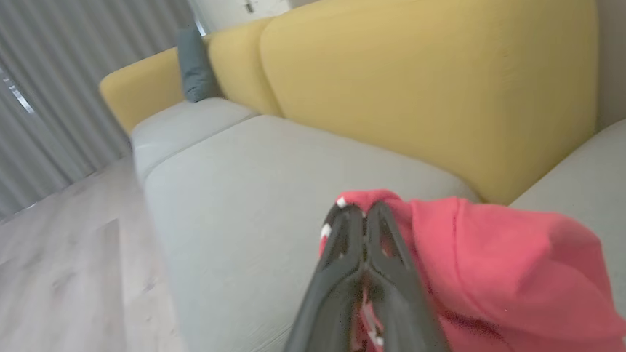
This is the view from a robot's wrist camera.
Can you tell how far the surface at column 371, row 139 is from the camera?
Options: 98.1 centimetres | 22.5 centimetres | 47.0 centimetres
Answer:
98.1 centimetres
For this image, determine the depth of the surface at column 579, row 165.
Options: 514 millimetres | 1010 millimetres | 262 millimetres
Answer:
514 millimetres
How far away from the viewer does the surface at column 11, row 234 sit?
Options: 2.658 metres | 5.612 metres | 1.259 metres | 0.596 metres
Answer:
2.658 metres
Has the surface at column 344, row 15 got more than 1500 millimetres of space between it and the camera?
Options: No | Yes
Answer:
No
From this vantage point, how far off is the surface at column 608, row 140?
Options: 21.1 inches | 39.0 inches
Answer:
21.1 inches
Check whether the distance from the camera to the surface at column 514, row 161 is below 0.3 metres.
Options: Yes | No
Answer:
No
